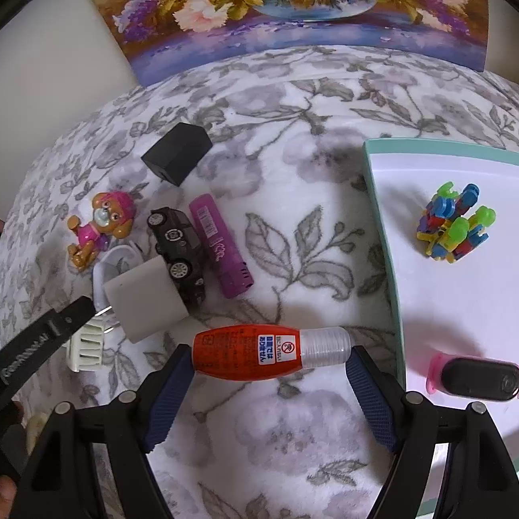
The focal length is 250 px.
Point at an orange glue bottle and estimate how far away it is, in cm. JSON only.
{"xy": [240, 352], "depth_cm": 10.3}
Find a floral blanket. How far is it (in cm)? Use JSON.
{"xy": [286, 447], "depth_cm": 12.3}
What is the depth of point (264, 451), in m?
0.125
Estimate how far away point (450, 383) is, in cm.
7.8
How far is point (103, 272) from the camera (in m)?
0.153
